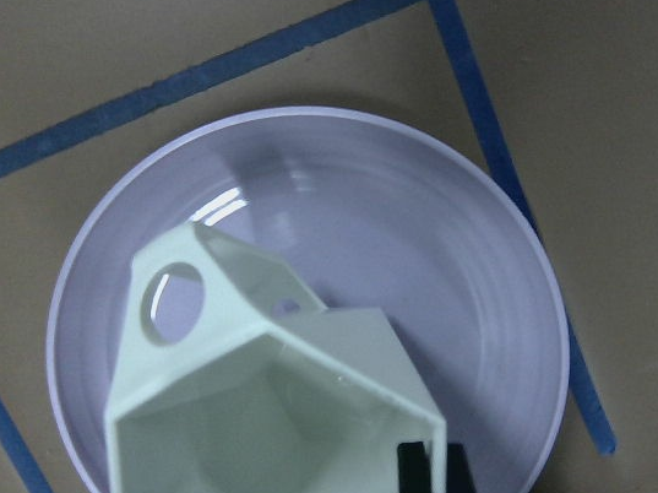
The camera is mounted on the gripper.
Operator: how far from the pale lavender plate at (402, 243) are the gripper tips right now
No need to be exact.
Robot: The pale lavender plate at (402, 243) is 10 centimetres away.
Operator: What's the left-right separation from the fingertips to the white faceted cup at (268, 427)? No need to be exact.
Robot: 6 centimetres left, roughly.
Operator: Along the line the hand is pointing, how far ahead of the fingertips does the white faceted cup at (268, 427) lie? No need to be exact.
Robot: Close to 5 centimetres.
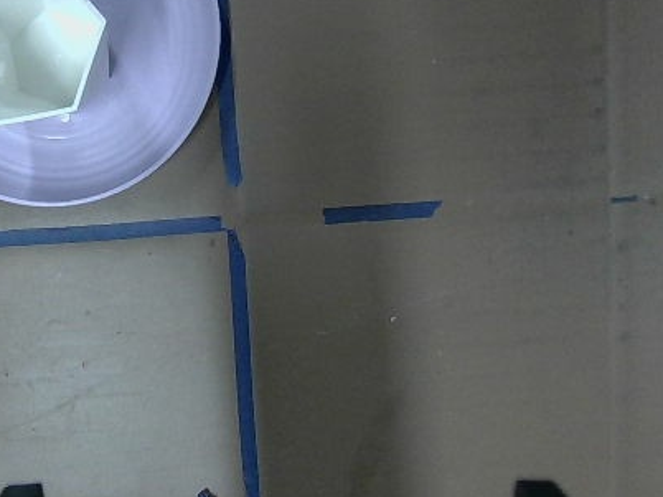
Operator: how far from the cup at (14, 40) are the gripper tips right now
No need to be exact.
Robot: The cup at (14, 40) is 36 centimetres away.
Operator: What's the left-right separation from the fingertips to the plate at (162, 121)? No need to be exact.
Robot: 5 centimetres left, roughly.
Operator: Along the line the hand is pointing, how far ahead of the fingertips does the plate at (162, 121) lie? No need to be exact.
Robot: Close to 31 centimetres.
